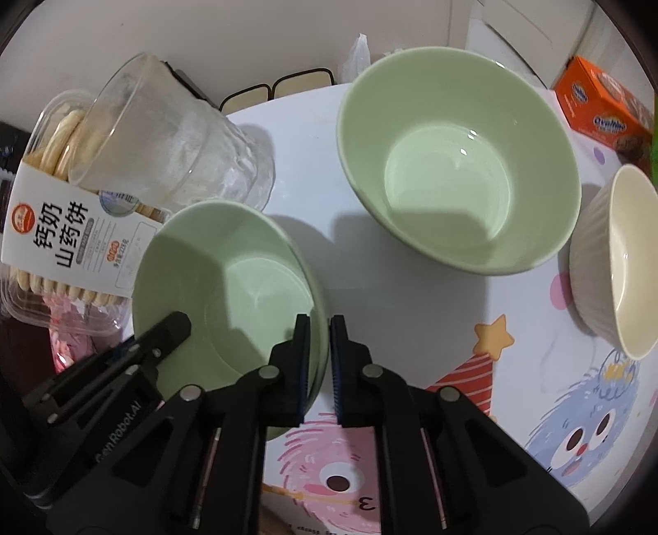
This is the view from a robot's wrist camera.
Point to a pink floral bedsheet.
I can't see the pink floral bedsheet here.

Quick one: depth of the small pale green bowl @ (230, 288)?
15.9 cm

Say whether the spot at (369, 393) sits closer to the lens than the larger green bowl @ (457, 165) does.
yes

